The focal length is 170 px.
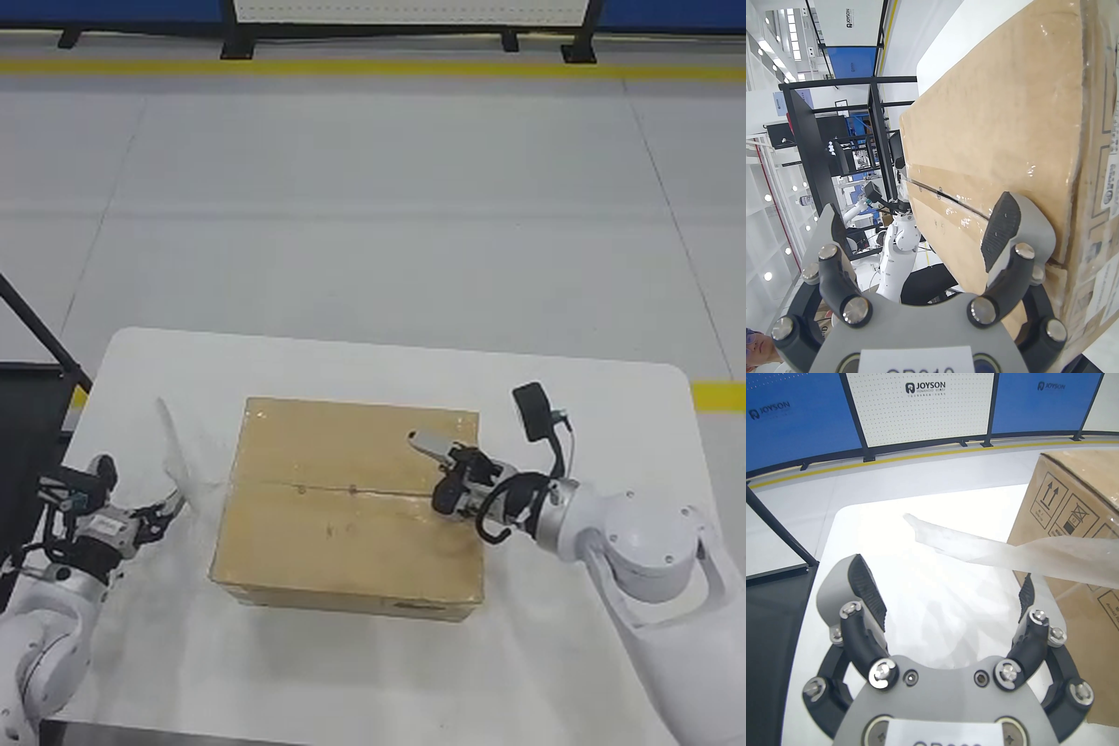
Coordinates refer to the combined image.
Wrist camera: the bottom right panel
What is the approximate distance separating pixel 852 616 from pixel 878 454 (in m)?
2.42

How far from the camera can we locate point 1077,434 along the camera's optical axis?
2164 mm

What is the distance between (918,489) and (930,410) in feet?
3.26

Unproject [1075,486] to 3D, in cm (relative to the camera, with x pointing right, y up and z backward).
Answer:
(11.8, 6.1, -12.6)

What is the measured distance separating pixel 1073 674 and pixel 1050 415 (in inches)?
122.85

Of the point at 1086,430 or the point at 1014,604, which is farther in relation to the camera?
the point at 1086,430

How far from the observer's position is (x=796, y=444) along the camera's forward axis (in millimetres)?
1775

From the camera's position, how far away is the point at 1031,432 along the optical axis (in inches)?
83.36

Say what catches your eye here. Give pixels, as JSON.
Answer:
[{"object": "clear tape strip", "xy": [1035, 552]}]

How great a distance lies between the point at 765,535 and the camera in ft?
4.28

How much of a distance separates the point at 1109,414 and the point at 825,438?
3.85 metres

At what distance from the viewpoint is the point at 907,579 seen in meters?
0.27

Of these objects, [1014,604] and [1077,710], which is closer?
[1077,710]

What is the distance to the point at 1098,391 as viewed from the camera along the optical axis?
1708 millimetres

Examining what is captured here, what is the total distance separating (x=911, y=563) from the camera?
29.1 cm

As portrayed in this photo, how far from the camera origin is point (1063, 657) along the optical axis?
69 millimetres

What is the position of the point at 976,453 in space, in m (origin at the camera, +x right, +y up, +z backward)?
(0.524, 1.286, -1.983)

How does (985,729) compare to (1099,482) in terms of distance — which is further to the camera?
(1099,482)
